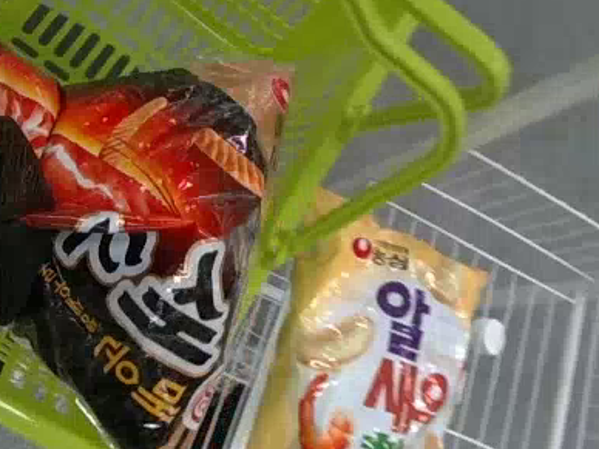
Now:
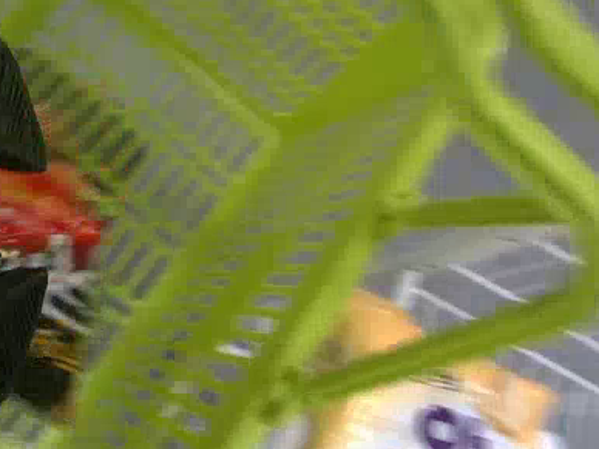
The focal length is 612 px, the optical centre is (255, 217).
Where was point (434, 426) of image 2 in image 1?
[391, 296]
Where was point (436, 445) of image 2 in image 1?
[391, 309]
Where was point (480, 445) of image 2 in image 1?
[424, 310]
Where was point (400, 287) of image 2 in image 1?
hidden
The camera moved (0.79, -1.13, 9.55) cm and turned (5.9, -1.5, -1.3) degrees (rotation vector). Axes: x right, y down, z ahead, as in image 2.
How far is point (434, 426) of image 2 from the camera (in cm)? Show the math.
In image 1: (391, 296)
Lens distortion: small
With the camera's turn undone = (391, 296) rotated by (-5.9, 1.5, 1.3) degrees = (408, 365)
Parallax in y = 365 − 426 = -61 px
Pixels from centre = 365 − 217 = 148 px
Depth = (focal length × move down − pixels from centre × move ahead) ÷ parallax = (612 × (-1.13) − 148 × 9.55) ÷ (-61) = (-691.56 − 1413.4) ÷ (-61) = -2104.96 ÷ (-61) = 34.5 cm
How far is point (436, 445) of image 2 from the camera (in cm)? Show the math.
In image 1: (391, 309)
Lens distortion: small
With the camera's turn undone = (391, 309) rotated by (-5.9, 1.5, 1.3) degrees = (408, 379)
Parallax in y = 379 − 445 = -66 px
Pixels from centre = 379 − 217 = 162 px
Depth = (focal length × move down − pixels from centre × move ahead) ÷ parallax = (612 × (-1.13) − 162 × 9.55) ÷ (-66) = (-691.56 − 1547.1) ÷ (-66) = -2238.66 ÷ (-66) = 33.9 cm
